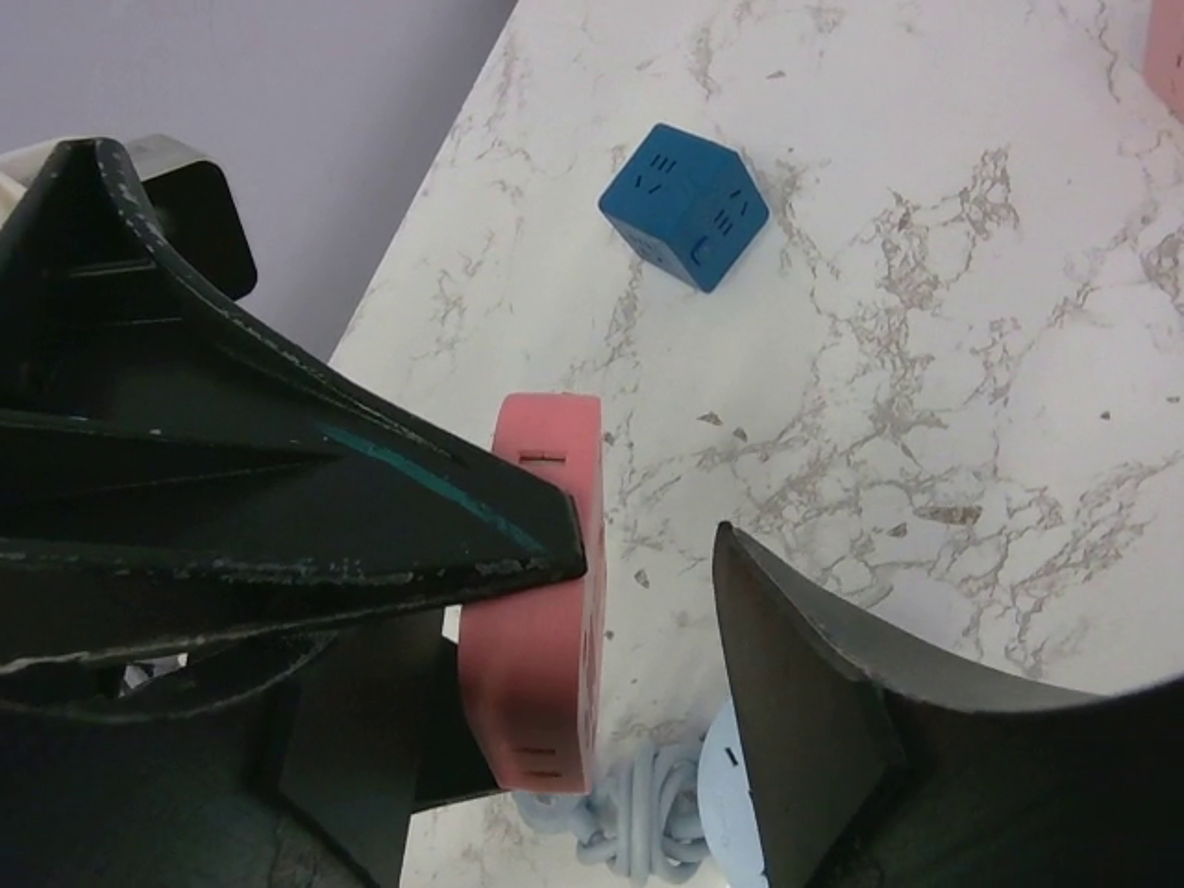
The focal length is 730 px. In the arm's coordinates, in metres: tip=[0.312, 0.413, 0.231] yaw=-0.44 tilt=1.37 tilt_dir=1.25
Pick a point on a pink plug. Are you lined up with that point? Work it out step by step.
Pink plug: at (531, 642)
Going straight down, the gripper lands at: (579, 546)
Gap right in the image ≈ 0.018 m (measured parallel to the ground, though from here the point appears left of the landing spot)
Gap up in the image ≈ -0.028 m
Image right, in the arm's axes = (cos(yaw), sin(yaw)) = (cos(-0.44), sin(-0.44)) = (0.905, -0.426)
Image up, in the arm's axes = (-sin(yaw), cos(yaw)) = (0.426, 0.905)
Move = gap right × image right + gap up × image up = 0.018 × (0.905, -0.426) + (-0.028) × (0.426, 0.905) = (0.004, -0.033) m
Target = tip + move = (0.312, 0.413) + (0.004, -0.033) = (0.316, 0.380) m
Length of the move = √(0.004² + (-0.033)²) = 0.033 m
Lined up (within 0.02 m)? 0.033 ≥ 0.02, so no
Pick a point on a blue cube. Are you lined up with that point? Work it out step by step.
Blue cube: at (685, 202)
Going straight down, the gripper lands at: (579, 546)
Gap right in the image ≈ -0.022 m (measured parallel to the ground, though from here the point appears right of the landing spot)
Gap up in the image ≈ 0.230 m
Image right, in the arm's axes = (cos(yaw), sin(yaw)) = (cos(-0.44), sin(-0.44)) = (0.905, -0.426)
Image up, in the arm's axes = (-sin(yaw), cos(yaw)) = (0.426, 0.905)
Move = gap right × image right + gap up × image up = -0.022 × (0.905, -0.426) + 0.230 × (0.426, 0.905) = (0.078, 0.218) m
Target = tip + move = (0.312, 0.413) + (0.078, 0.218) = (0.390, 0.631) m
Length of the move = √(0.078² + 0.218²) = 0.232 m
Lined up (within 0.02 m)? 0.232 ≥ 0.02, so no
